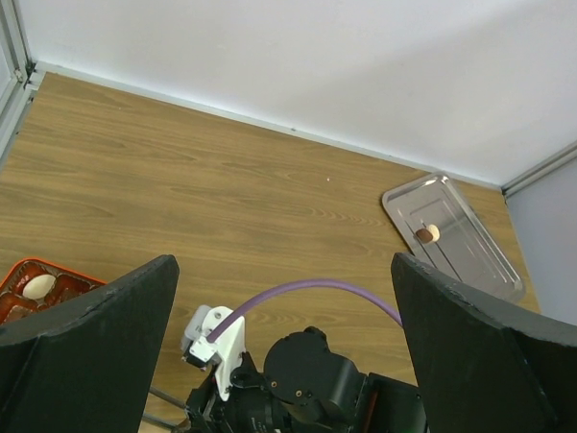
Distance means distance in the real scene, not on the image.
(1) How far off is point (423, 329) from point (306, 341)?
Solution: 20.7 centimeters
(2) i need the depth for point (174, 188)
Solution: 64.3 centimeters
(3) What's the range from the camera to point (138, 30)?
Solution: 61.5 centimeters
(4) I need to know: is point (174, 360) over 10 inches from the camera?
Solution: Yes
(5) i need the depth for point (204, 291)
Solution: 58.2 centimeters
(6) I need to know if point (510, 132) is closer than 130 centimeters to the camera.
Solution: Yes
